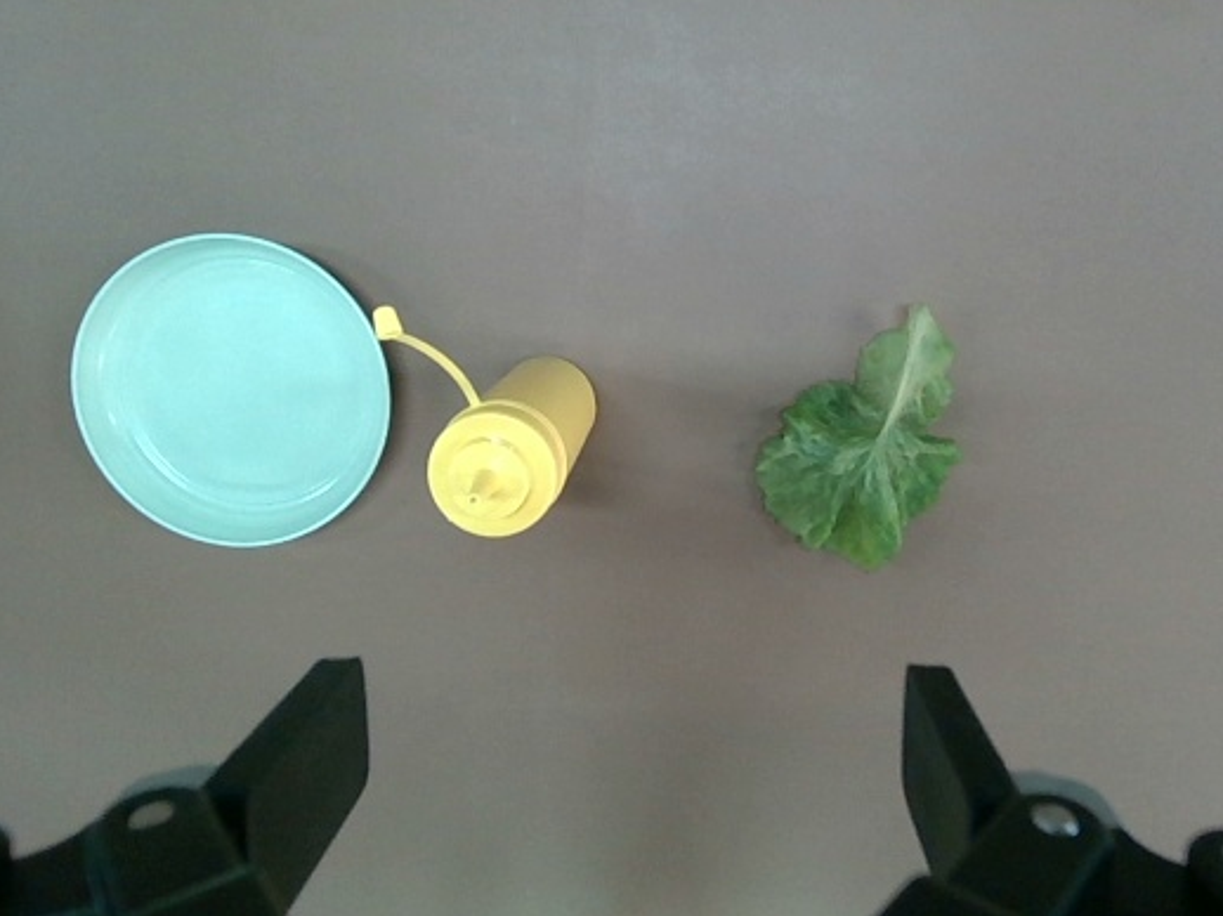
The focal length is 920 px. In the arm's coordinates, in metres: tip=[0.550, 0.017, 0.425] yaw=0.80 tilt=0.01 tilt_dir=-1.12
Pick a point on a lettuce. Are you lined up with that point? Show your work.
Lettuce: pixel (865, 454)
Spot straight below the gripper: (683, 365)
Gap right in the image ≈ 0.114 m
Gap up in the image ≈ -0.055 m
Image right, in the arm's axes = (cos(yaw), sin(yaw)) = (cos(0.80), sin(0.80)) = (0.697, 0.717)
Image up, in the arm's axes = (-sin(yaw), cos(yaw)) = (-0.717, 0.697)
Move = gap right · image right + gap up · image up = 0.114 · (0.697, 0.717) + (-0.055) · (-0.717, 0.697) = (0.119, 0.043) m
New position = tip + move = (0.550, 0.017) + (0.119, 0.043) = (0.669, 0.060) m
Length of the move = √(0.119² + 0.043²) = 0.127 m
Lined up (within 0.02 m)? 0.127 ≥ 0.02, so no
